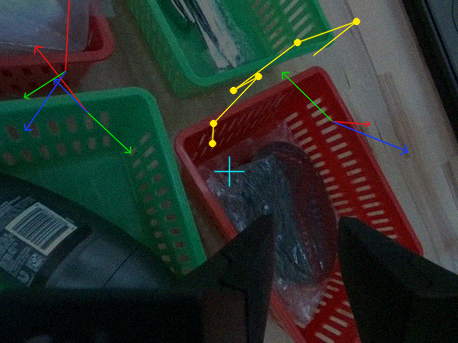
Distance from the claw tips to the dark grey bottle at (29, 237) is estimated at 11.7 centimetres.
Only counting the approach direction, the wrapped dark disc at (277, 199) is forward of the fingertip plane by 7.1 centimetres.
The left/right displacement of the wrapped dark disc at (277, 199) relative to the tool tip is 1.0 centimetres to the left.
